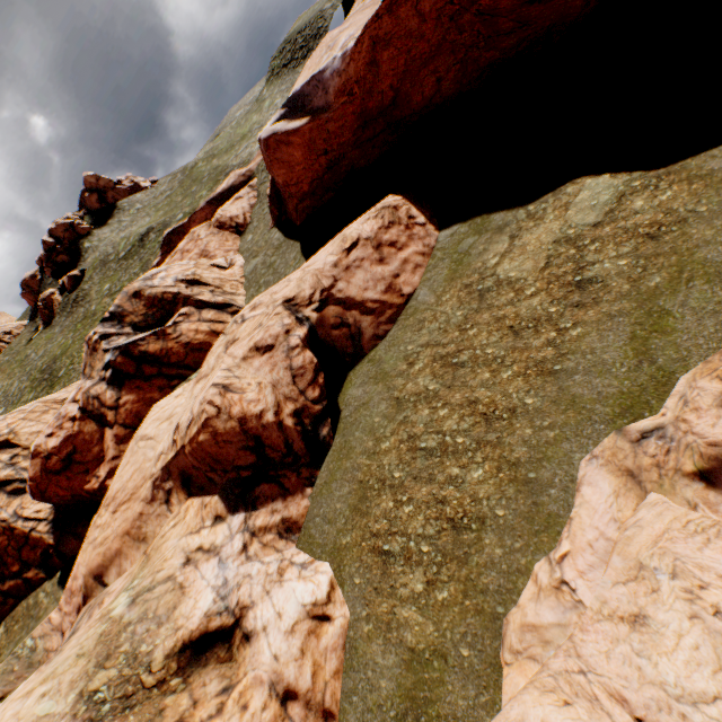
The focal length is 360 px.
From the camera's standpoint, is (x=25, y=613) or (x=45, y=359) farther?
(x=45, y=359)

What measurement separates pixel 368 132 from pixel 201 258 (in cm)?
1776

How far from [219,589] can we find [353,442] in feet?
18.9

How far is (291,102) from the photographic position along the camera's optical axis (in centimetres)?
2022

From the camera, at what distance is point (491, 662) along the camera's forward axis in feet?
24.6

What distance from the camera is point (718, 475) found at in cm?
563

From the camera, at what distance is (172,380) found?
2086 cm

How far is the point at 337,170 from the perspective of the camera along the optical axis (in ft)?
74.7

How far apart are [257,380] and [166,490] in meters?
5.84

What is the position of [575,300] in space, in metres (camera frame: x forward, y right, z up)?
(10.41, 6.19, 1.74)

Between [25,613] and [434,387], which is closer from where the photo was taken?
[434,387]

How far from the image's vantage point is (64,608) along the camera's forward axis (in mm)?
16766

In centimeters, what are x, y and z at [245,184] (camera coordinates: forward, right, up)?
(3728, -1194, 1823)

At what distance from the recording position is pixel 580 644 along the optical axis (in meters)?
5.82

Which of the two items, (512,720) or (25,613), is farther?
(25,613)

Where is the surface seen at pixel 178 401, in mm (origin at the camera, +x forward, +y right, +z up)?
(18172, -9171, -2016)

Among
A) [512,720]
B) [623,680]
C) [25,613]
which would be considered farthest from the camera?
[25,613]

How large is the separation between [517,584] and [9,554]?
27624mm

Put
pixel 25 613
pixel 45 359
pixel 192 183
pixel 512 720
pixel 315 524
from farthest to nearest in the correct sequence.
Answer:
1. pixel 192 183
2. pixel 45 359
3. pixel 25 613
4. pixel 315 524
5. pixel 512 720

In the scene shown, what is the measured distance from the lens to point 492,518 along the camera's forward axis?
28.9 feet

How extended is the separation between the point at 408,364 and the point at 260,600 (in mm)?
8482

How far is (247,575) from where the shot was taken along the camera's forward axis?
1059 centimetres

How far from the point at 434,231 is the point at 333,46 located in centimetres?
1204
